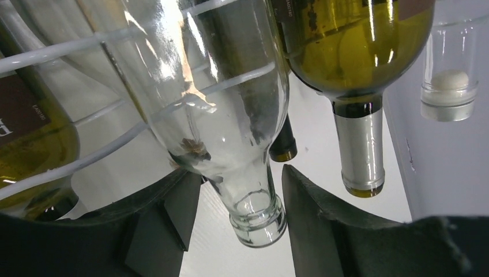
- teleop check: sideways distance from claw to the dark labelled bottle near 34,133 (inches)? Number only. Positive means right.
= -3.9
